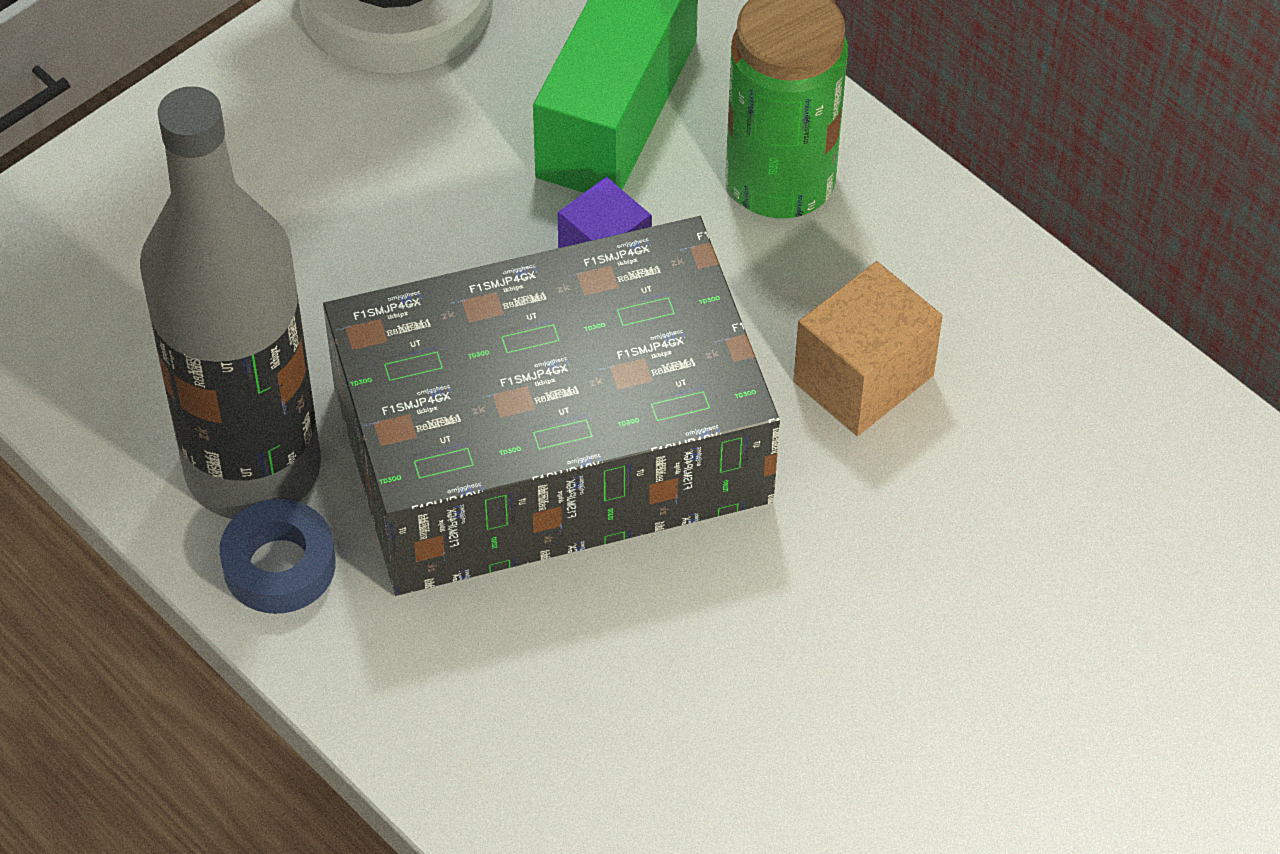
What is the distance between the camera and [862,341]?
1681 mm

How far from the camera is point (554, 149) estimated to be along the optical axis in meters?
1.790

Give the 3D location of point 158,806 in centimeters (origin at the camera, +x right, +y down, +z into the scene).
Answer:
(-39.5, 31.1, 253.2)

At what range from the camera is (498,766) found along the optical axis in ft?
5.252

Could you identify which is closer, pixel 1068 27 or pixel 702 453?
pixel 702 453

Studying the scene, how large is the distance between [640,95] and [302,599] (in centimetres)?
36.3

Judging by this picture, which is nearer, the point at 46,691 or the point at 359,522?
the point at 359,522

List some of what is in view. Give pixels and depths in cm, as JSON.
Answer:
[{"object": "block", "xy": [609, 89], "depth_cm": 177.0}, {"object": "jar", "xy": [785, 105], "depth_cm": 171.2}]

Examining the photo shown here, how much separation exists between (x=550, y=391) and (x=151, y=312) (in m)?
0.216

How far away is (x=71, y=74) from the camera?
8.833 ft

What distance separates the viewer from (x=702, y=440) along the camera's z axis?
5.315 ft

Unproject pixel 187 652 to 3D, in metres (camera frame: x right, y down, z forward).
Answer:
(-0.383, 0.191, 2.613)

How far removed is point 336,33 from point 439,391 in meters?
0.311

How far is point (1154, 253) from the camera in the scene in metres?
2.341

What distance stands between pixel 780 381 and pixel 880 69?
0.795 metres

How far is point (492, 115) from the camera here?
1.847 metres

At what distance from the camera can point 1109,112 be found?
2277mm
